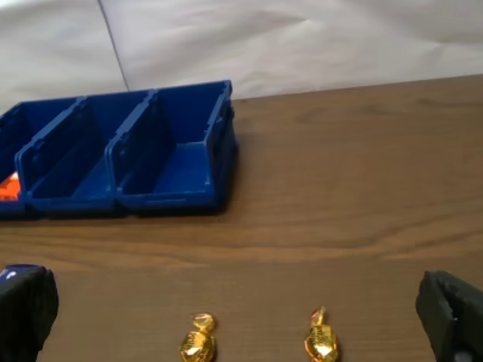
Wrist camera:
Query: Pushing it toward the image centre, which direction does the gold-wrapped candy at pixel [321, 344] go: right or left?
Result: left
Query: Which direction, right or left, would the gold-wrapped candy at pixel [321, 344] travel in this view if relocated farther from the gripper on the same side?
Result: right
